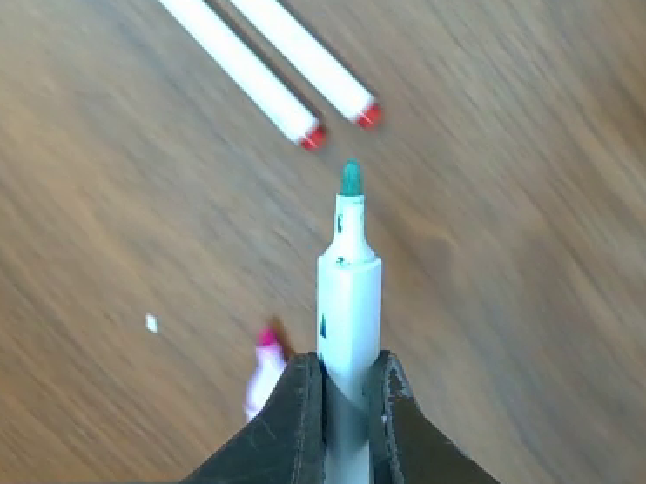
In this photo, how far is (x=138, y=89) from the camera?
0.213 meters

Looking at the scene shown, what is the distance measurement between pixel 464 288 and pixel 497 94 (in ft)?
0.195

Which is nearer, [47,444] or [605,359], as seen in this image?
[605,359]

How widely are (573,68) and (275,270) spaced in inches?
4.25

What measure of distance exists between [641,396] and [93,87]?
19.9cm

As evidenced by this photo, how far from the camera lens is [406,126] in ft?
0.676

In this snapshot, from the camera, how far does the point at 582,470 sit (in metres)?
0.224

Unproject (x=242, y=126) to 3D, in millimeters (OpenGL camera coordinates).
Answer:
(-24, 35, -212)

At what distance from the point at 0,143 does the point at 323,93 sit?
0.344 feet

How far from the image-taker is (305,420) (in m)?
0.102

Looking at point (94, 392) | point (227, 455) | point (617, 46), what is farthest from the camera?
point (94, 392)

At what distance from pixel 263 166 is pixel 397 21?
2.28 inches

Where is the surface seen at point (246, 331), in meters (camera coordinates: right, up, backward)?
(-0.025, -0.030, -0.227)

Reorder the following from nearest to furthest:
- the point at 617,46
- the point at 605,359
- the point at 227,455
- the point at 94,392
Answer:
the point at 227,455, the point at 617,46, the point at 605,359, the point at 94,392

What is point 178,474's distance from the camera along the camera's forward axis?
0.243 m

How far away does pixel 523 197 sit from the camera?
0.206m

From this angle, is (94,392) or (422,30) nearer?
(422,30)

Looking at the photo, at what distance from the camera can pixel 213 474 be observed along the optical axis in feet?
0.271

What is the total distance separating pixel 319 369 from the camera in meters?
0.132

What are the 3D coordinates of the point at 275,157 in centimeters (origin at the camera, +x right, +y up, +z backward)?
(-1.4, 2.6, -21.3)

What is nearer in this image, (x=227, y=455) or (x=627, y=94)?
(x=227, y=455)

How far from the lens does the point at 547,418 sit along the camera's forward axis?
0.726 feet

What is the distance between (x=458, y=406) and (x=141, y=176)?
0.416ft
